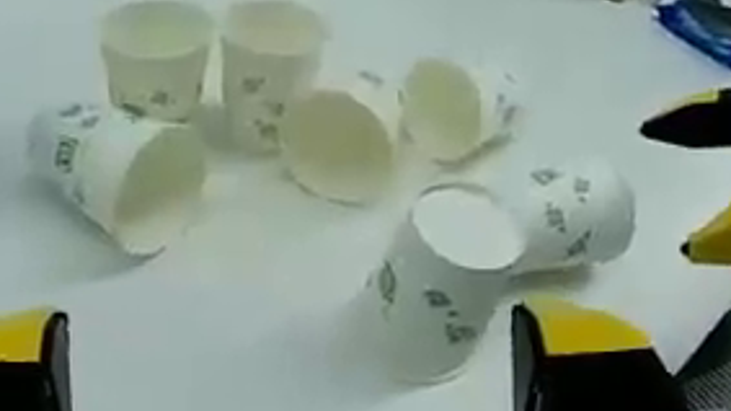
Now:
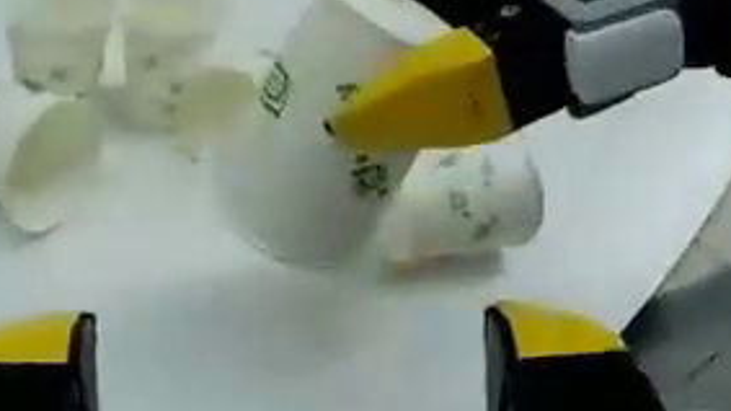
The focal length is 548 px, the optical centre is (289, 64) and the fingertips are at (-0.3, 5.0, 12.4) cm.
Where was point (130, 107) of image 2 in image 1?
[231, 129]
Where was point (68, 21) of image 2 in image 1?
[167, 47]
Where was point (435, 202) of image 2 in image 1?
[531, 220]
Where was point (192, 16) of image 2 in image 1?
[291, 39]
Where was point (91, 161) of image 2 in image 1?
[197, 185]
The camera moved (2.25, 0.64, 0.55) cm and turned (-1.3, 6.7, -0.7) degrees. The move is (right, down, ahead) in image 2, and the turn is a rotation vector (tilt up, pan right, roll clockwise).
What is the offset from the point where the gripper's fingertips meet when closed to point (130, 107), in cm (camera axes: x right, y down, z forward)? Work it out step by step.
Match in image 1: (231, 129)
Lens distortion: too large to triangulate
Depth by eye ≈ 36.2 cm
Right of the camera ≈ -10.9 cm
Down from the camera ≈ 2.9 cm
From the fingertips = (right, down, depth) - fingertips = (-10.9, 2.9, 36.2) - (-0.3, 5.0, 12.4) = (-10.6, -2.1, 23.8) cm
Would closing now pinch that exact spot? no
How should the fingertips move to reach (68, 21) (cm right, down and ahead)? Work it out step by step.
Match in image 1: (167, 47)
Lens distortion: too large to triangulate
Depth by eye ≈ 30.7 cm
Right of the camera ≈ -13.2 cm
Down from the camera ≈ -2.5 cm
From the fingertips = (right, down, depth) - fingertips = (-13.2, -2.5, 30.7) - (-0.3, 5.0, 12.4) = (-12.9, -7.5, 18.3) cm
Would closing now pinch that exact spot? no
